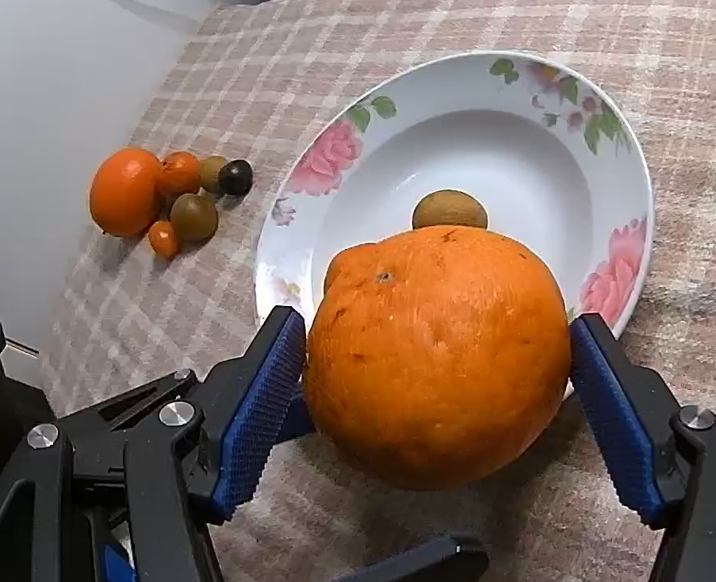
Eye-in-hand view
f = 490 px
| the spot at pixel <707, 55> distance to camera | 16.4 centimetres. |
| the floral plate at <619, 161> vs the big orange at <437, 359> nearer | The big orange. |
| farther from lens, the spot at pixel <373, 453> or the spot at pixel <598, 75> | The spot at pixel <598, 75>. |
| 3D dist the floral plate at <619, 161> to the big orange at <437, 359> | 11.0 centimetres. |
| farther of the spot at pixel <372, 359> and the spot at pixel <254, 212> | The spot at pixel <254, 212>. |
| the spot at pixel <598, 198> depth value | 16.0 centimetres. |
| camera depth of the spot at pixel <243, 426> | 8.4 centimetres. |
